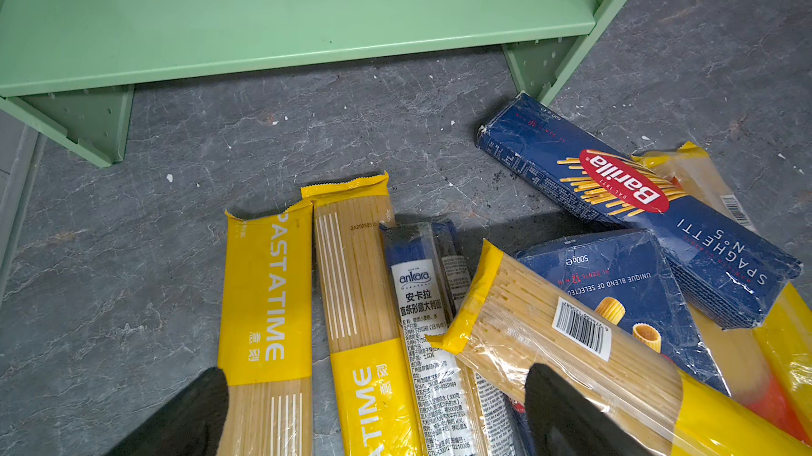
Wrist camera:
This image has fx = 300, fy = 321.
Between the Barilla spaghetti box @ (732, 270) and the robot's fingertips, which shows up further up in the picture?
the Barilla spaghetti box @ (732, 270)
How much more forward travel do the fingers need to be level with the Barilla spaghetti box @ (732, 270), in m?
around 0.139 metres
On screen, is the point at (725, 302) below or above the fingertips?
above
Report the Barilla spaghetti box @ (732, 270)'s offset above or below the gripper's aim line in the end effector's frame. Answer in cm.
6.0 centimetres down
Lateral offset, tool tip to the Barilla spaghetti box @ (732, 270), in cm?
28.9 centimetres to the right
